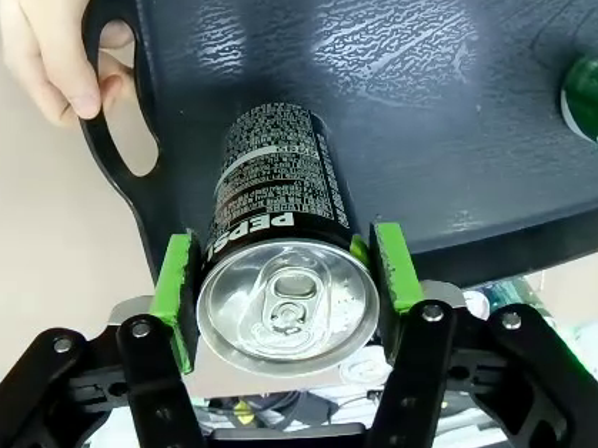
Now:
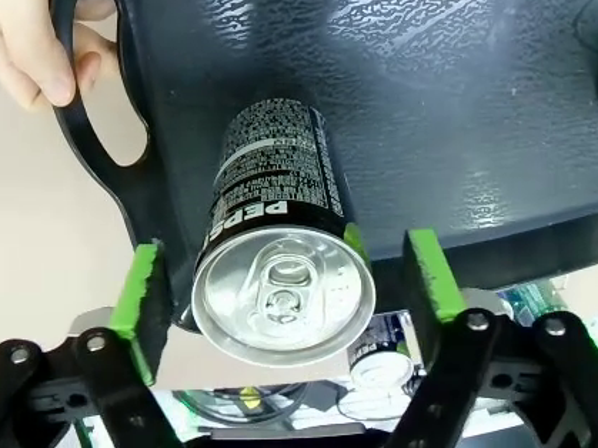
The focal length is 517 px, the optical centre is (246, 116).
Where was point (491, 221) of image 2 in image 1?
[465, 226]
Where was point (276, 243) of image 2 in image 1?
moved
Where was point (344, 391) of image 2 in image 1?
[335, 407]
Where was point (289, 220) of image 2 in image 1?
moved
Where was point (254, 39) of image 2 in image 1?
[252, 65]
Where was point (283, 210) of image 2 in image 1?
moved
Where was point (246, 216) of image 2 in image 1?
moved
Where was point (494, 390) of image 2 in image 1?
on the gripper
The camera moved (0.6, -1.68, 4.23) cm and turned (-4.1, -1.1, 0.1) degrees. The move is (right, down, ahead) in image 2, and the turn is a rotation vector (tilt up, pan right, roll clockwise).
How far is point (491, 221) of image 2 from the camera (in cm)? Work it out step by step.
Match in image 1: (465, 226)
Lens distortion: too large to triangulate
Depth ≈ 29.1 cm
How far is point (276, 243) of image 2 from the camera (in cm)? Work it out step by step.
Match in image 1: it moved, so can't triangulate
Depth ≈ 13.2 cm
